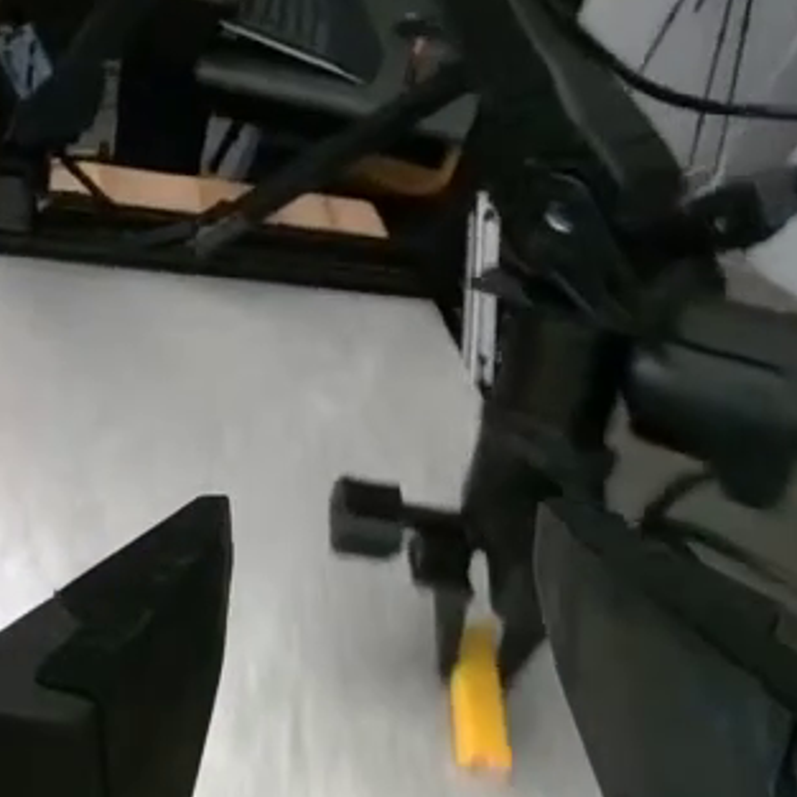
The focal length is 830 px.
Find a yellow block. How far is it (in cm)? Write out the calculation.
Location: (485, 754)
Edge pixels: (473, 627), (483, 769)
Size in the image = sqrt((483 - 473)**2 + (769 - 627)**2) = 142 px
Physical size ~ 7.2 cm
Depth = focal length * physical size / size in the image = 830 * 7.2 / 142 = 42.1 cm
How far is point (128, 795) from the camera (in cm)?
6.9
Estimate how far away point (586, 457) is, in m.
0.360
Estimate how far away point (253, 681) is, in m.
0.409
